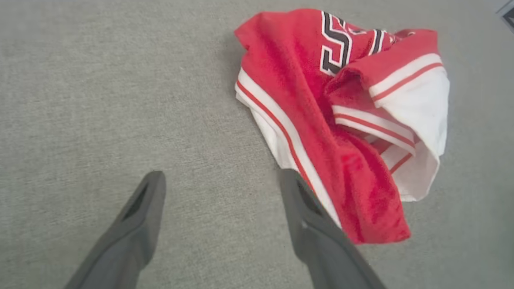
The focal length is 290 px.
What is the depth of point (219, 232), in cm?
20.2
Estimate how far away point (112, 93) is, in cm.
22.8
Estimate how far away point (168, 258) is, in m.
0.19
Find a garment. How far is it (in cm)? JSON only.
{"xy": [344, 84], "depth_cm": 21.8}
